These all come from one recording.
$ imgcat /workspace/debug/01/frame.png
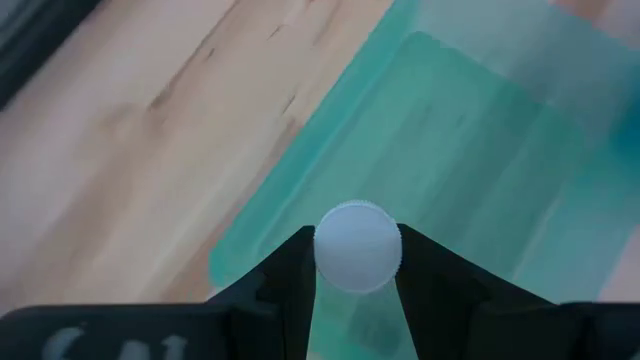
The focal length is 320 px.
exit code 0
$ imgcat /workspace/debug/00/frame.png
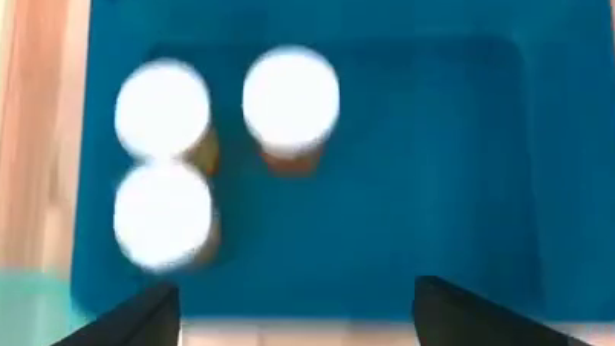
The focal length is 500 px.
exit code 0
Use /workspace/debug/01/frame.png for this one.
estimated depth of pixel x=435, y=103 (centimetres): 26
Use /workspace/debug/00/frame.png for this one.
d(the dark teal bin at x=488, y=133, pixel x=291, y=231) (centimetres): 13
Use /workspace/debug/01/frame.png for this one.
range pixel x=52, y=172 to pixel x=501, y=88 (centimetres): 36
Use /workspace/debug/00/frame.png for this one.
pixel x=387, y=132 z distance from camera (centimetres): 31
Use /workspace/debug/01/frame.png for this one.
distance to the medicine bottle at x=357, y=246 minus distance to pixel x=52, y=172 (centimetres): -16
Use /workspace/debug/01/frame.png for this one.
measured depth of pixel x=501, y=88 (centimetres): 26
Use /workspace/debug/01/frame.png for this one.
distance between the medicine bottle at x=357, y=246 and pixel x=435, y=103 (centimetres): 21
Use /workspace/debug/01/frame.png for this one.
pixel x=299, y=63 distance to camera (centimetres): 27
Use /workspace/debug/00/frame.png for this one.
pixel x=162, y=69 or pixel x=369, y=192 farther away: pixel x=369, y=192
